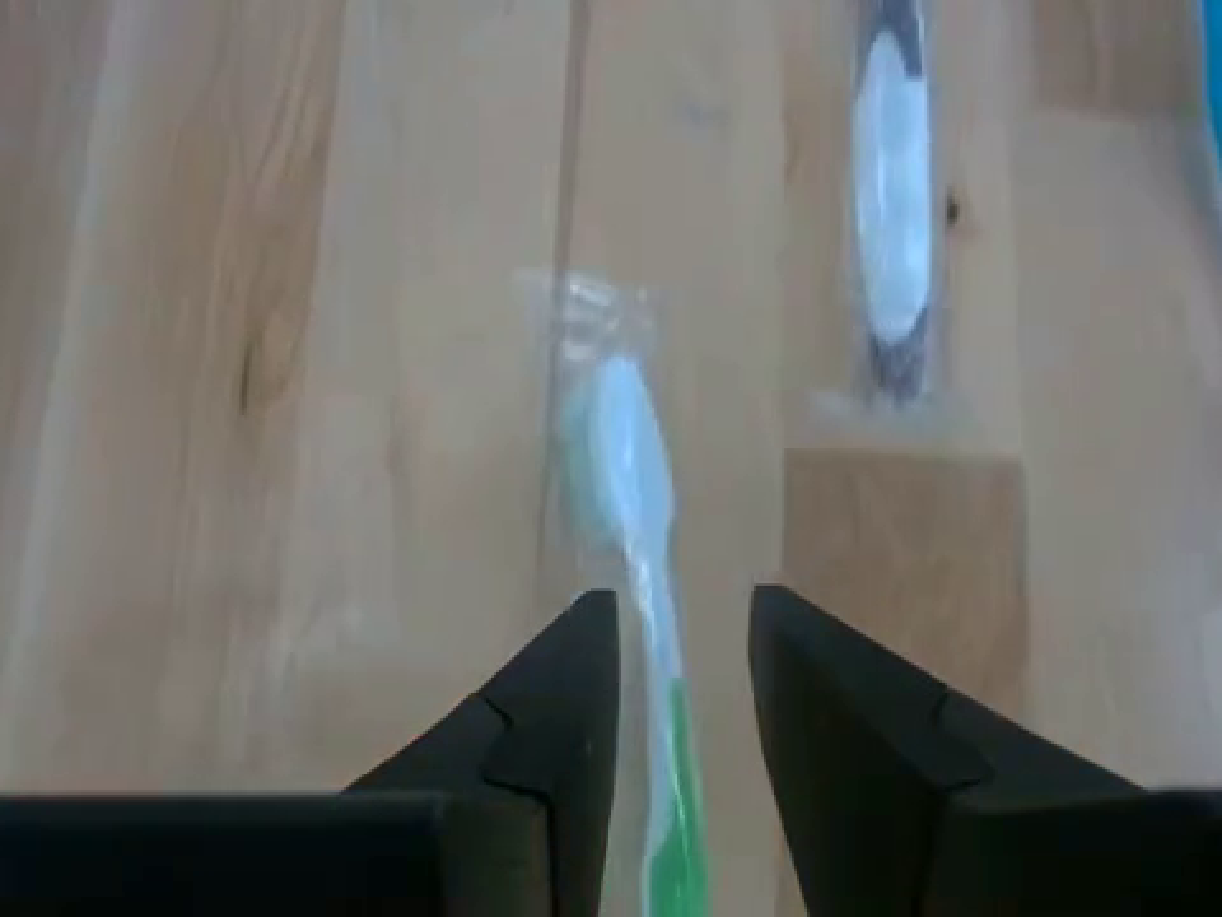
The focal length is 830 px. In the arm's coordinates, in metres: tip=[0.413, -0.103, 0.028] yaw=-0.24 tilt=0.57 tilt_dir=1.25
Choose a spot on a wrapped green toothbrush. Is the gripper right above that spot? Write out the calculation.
Wrapped green toothbrush: at (632, 510)
Going straight down, the gripper lands at: (664, 619)
Offset right in the image ≈ -0.005 m
Offset up in the image ≈ 0.018 m
Image right, in the arm's axes = (cos(yaw), sin(yaw)) = (cos(-0.24), sin(-0.24)) = (0.971, -0.238)
Image up, in the arm's axes = (-sin(yaw), cos(yaw)) = (0.238, 0.971)
Move = offset right × image right + offset up × image up = -0.005 × (0.971, -0.238) + 0.018 × (0.238, 0.971) = (-0.001, 0.019) m
New position = tip + move = (0.413, -0.103) + (-0.001, 0.019) = (0.412, -0.084) m
Length of the move = √((-0.001)² + 0.019²) = 0.019 m
Lined up (within 0.02 m)? 0.019 < 0.02, so yes
